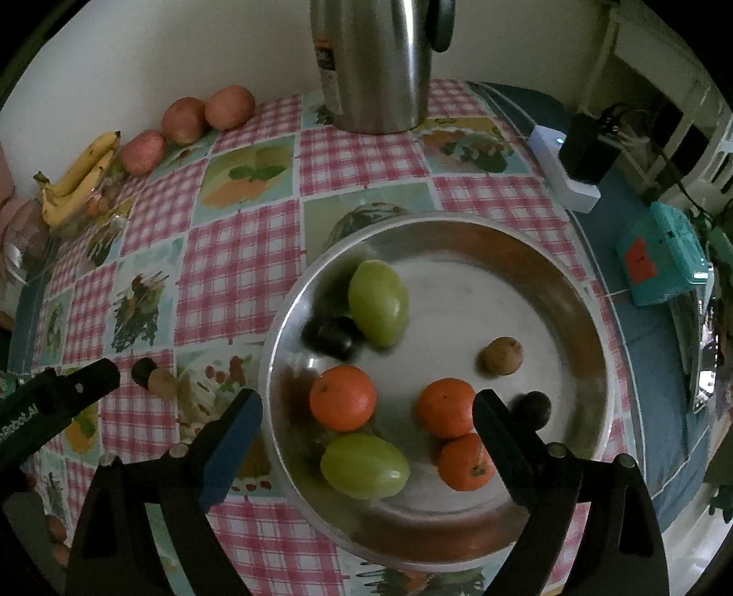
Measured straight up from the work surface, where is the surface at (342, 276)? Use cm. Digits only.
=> 1.9
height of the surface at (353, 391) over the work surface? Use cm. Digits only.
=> 3.3
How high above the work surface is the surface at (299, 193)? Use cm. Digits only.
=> 0.0
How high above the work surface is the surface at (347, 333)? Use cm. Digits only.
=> 1.8
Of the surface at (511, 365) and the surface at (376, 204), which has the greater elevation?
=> surface at (511, 365)
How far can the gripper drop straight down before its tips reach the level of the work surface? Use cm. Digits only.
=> 5.1
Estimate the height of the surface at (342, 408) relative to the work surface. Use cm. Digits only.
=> 3.2
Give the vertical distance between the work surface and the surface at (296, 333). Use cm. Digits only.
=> 2.0
